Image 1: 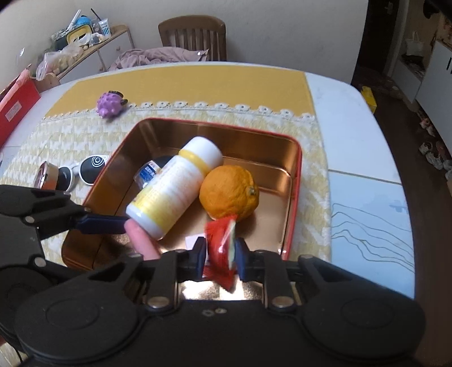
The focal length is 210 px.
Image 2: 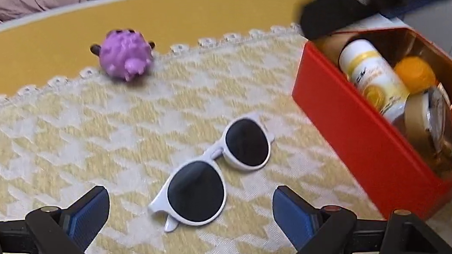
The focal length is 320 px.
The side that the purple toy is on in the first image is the left.
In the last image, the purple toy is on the left.
